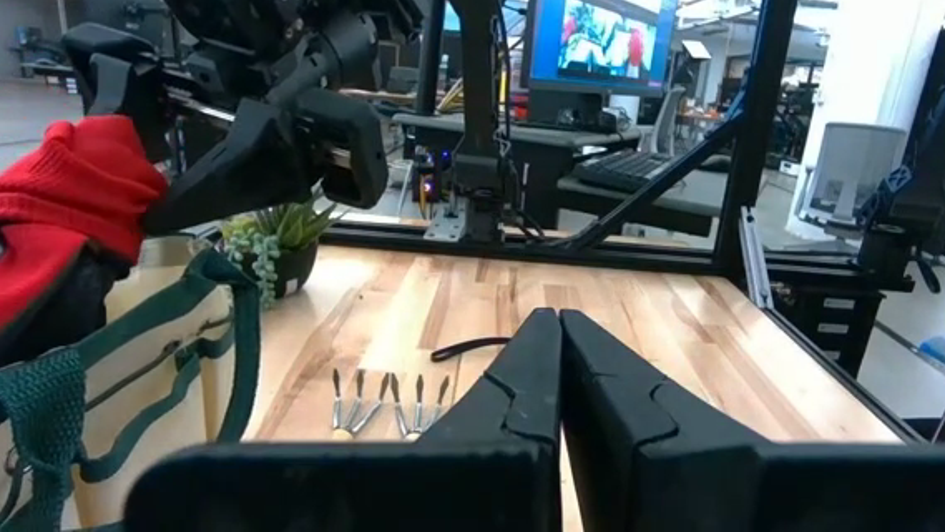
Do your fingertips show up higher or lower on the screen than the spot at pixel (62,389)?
Higher.

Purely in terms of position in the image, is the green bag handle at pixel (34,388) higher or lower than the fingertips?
Lower.

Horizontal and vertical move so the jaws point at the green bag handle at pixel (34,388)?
Left: 6.0 inches, down: 1.6 inches.

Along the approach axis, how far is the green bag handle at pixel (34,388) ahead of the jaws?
1.5 inches.

